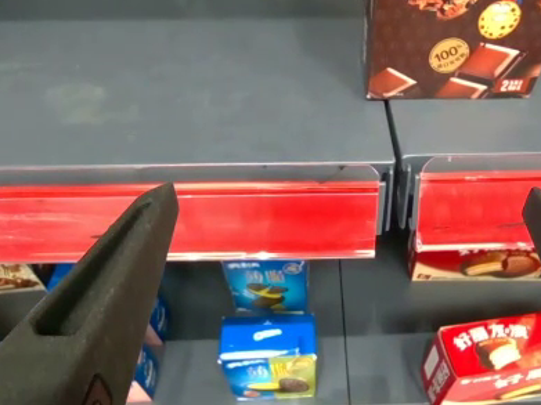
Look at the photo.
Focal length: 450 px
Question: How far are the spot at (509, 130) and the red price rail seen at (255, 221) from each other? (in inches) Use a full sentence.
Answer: Between the spot at (509, 130) and the red price rail seen at (255, 221), the distance is 5.4 inches.

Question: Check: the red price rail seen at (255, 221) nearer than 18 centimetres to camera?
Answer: nope

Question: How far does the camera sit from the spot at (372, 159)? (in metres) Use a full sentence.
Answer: The depth of the spot at (372, 159) is 0.214 metres.

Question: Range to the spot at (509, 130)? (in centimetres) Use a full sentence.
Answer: The distance between the lens and the spot at (509, 130) is 21.8 centimetres.

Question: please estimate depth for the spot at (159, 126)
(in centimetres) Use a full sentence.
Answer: Along the camera's viewing axis, the spot at (159, 126) is 24.3 centimetres out.

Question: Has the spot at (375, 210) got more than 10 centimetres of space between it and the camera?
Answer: yep

